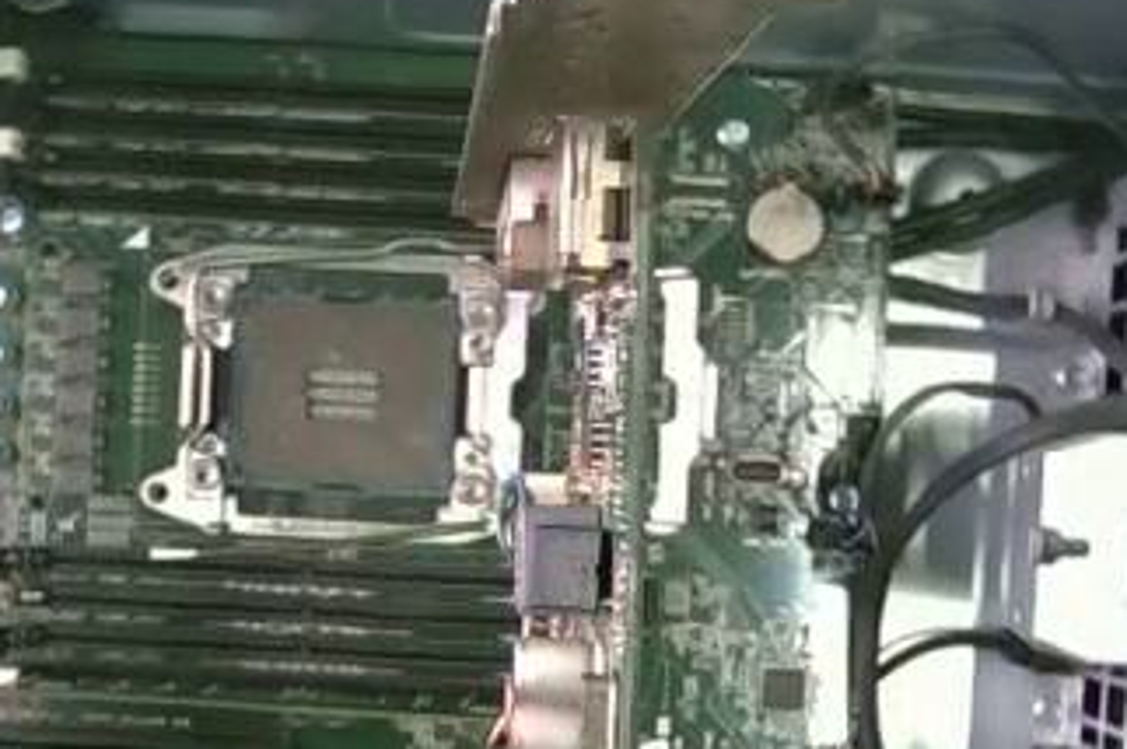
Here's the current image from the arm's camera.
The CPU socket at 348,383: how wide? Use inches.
Width-wise, the CPU socket at 348,383 comes in at 3.3 in.

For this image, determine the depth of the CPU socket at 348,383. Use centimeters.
In this image, the depth of the CPU socket at 348,383 is roughly 36.2 cm.

